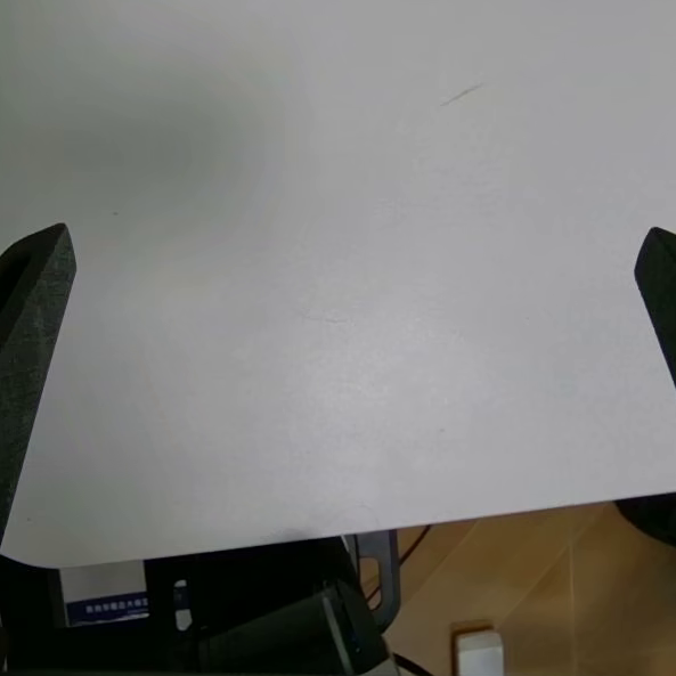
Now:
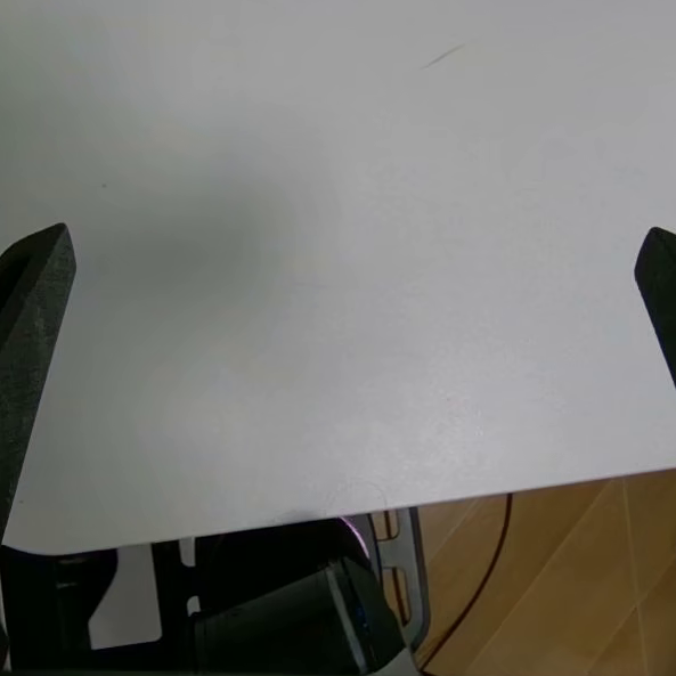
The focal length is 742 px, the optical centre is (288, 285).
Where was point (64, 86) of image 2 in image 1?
[75, 108]
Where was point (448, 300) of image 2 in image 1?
[449, 337]
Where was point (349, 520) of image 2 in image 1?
[341, 537]
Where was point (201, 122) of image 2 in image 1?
[215, 152]
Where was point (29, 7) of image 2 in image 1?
[38, 22]
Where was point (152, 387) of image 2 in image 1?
[158, 413]
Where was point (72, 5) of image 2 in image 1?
[84, 22]
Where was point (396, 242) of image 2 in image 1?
[402, 279]
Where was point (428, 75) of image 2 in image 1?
[444, 113]
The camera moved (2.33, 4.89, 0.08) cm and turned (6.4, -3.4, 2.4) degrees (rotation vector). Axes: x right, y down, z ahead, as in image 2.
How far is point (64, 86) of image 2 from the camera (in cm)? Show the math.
Same point in image 1: (75, 108)
Lens distortion: small
With the camera's turn undone = (75, 108) rotated by (-6.4, 3.4, -2.4) degrees = (120, 203)
Parallax in y = 203 - 86 = 117 px
Pixels from centre = 203 - 285 = -82 px
Depth = (focal length * move down - pixels from centre * move ahead) / parallax = (742 * 4.89 - (-82) * 0.08) / 117 = (3628.38 - (-6.56)) / 117 = 3634.94 / 117 = 31.1 cm
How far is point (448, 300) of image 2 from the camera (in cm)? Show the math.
Same point in image 1: (449, 337)
Lens distortion: small
With the camera's turn undone = (449, 337) rotated by (-6.4, 3.4, -2.4) degrees = (502, 415)
Parallax in y = 415 - 300 = 115 px
Pixels from centre = 415 - 285 = 130 px
Depth = (focal length * move down - pixels from centre * move ahead) / parallax = (742 * 4.89 - 130 * 0.08) / 115 = (3628.38 - 10.4) / 115 = 3617.98 / 115 = 31.5 cm
